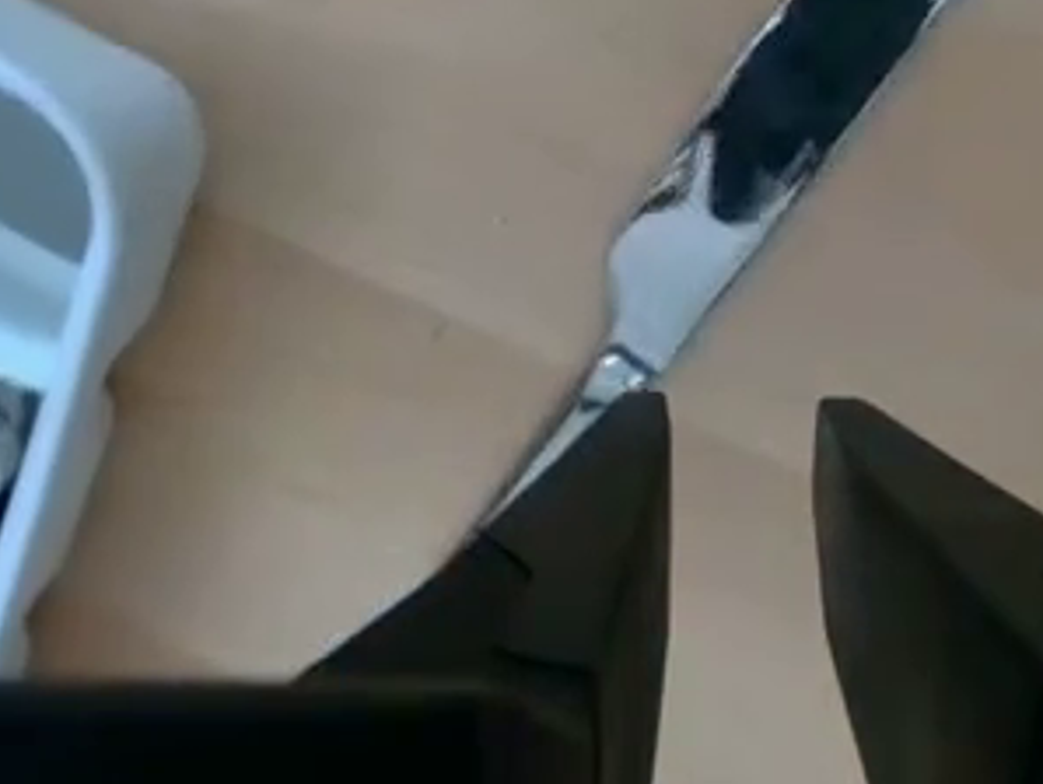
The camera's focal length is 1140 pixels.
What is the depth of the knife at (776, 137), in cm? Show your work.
Real size ~ 2.0 cm
Opposite edges: (718, 93), (818, 169)
Size in the image = sqrt((818 - 718)**2 + (169 - 93)**2) = 126 px
Depth = focal length * real size / size in the image = 1140 * 2.0 / 126 = 18.1 cm
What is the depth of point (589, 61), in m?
0.184
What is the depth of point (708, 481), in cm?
20.5
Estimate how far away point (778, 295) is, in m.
0.192
